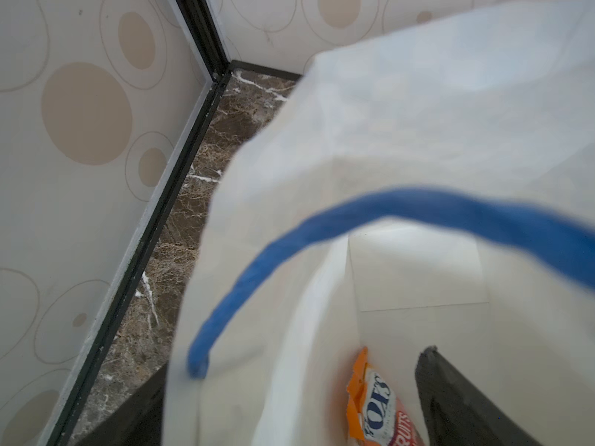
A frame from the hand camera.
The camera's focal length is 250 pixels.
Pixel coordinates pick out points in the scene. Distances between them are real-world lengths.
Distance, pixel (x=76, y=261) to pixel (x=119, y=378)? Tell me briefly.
14.6 centimetres or so.
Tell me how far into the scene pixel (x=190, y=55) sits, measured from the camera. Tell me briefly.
Maybe 42.4 centimetres.
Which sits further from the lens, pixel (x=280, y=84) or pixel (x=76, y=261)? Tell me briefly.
Pixel (x=280, y=84).
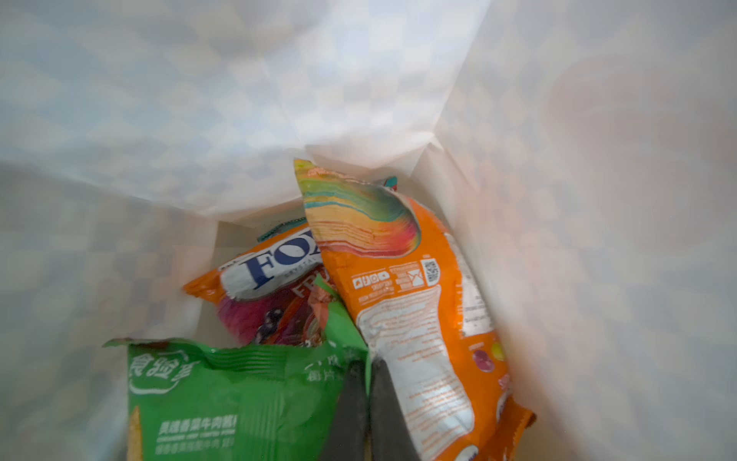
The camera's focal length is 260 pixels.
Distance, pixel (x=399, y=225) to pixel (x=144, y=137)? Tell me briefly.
9.8 centimetres or so.
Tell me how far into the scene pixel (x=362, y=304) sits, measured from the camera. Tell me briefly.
Maybe 10.0 centimetres.
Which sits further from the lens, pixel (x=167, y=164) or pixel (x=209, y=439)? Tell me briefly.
Pixel (x=167, y=164).
